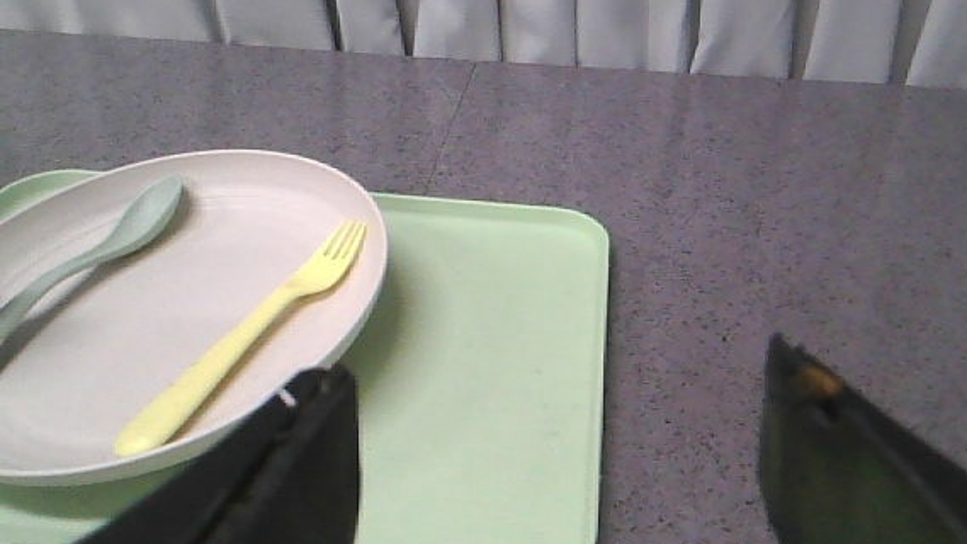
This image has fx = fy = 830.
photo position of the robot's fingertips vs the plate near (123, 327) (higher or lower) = Lower
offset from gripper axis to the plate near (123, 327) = Left: 22.0 centimeters / down: 14.7 centimeters
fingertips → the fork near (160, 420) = 32.1 centimeters
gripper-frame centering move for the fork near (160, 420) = Left: 17.4 centimeters / down: 15.8 centimeters
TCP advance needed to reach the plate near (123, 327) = 28.4 centimeters
